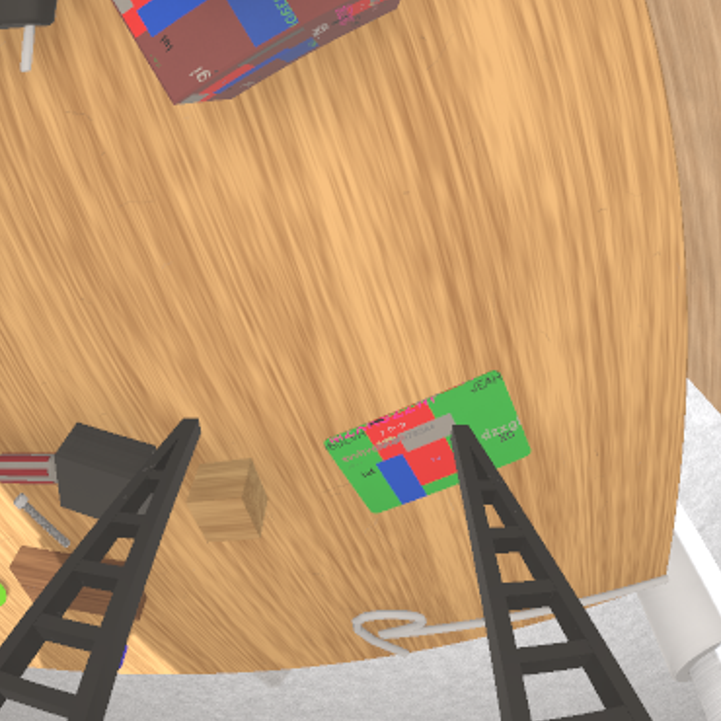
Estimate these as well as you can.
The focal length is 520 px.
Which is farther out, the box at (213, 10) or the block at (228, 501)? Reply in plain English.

Checking the box at (213, 10) against the block at (228, 501), the farther from the camera turns out to be the block.

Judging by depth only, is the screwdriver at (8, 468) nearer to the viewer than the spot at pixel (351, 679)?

yes

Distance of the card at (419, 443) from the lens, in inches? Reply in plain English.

The distance between the lens and the card at (419, 443) is 9.3 inches.

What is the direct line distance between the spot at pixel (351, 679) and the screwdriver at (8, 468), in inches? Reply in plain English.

Going straight from the spot at pixel (351, 679) to the screwdriver at (8, 468) covers 81.5 inches.

